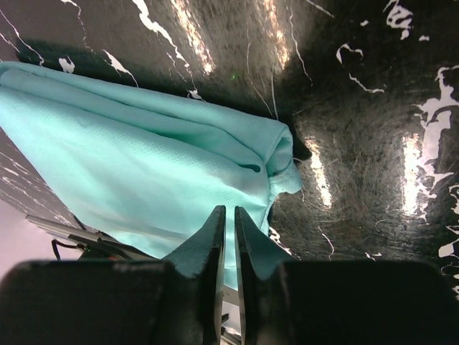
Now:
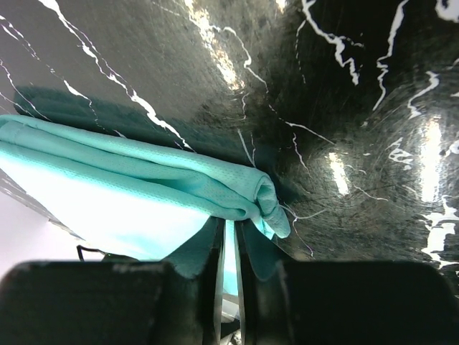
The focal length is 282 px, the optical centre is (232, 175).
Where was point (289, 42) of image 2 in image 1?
out of view
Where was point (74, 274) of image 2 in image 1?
on the gripper
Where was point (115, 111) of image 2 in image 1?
[106, 19]
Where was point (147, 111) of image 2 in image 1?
[140, 11]
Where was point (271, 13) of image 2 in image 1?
out of view
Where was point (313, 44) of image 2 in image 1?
out of view
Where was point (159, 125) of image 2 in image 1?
[151, 30]
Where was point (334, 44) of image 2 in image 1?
out of view
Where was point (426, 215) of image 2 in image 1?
[422, 106]
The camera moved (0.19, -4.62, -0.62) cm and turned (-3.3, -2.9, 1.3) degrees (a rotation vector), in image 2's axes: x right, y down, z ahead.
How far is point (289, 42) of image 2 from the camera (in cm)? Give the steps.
Match in image 1: out of view, so can't triangulate
Estimated depth ≈ 6.8 cm
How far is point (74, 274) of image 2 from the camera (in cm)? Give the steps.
Match in image 1: it moves with the camera, so can't triangulate
Estimated depth ≈ 3.3 cm
